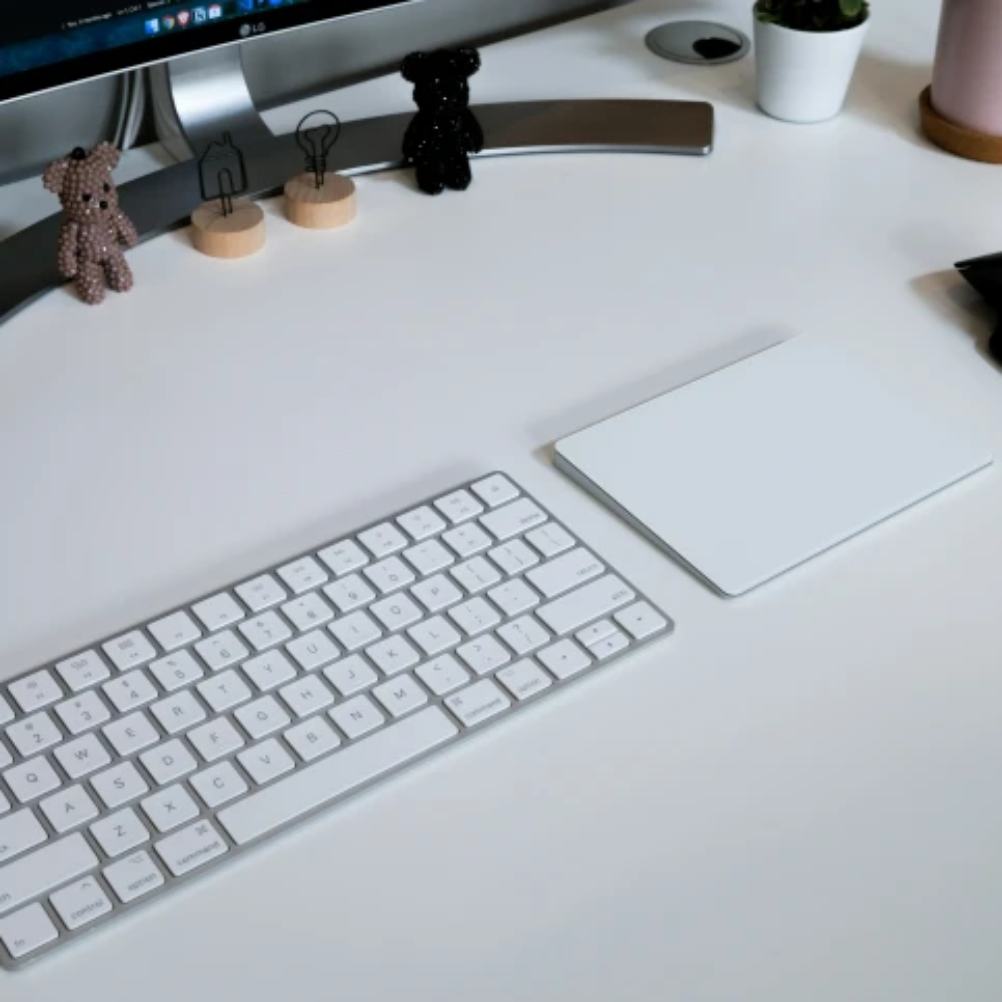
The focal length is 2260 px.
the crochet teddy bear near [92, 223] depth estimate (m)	1.019
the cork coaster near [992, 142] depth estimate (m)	1.138
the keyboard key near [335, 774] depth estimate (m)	0.831
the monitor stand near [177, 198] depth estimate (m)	1.088
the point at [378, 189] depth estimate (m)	1.120
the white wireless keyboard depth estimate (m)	0.851
